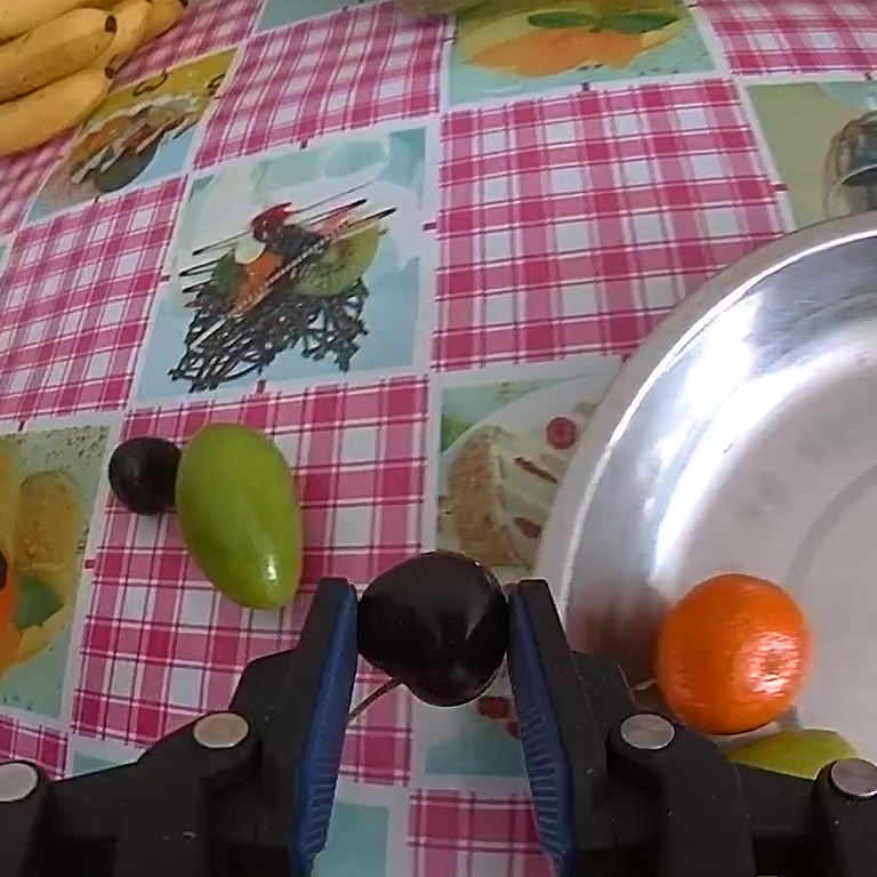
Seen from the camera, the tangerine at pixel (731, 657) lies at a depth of 13 cm.
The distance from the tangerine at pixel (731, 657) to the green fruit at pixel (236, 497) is 13 cm.
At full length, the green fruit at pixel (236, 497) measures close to 5 cm.
